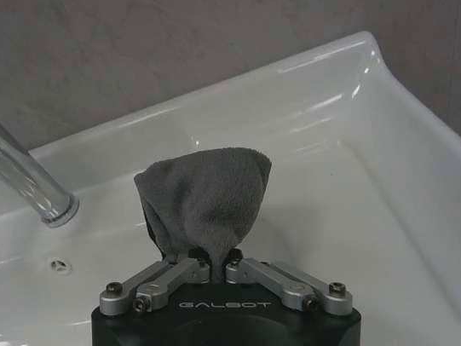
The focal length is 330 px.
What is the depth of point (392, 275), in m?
0.22
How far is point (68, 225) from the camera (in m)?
0.41
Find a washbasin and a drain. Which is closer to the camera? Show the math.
Washbasin: at (368, 204), depth ≈ 26.7 cm
Drain: at (60, 265), depth ≈ 39.5 cm
Compare the depths: 26.7 < 39.5
Closer: washbasin
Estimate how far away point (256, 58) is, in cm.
36.8
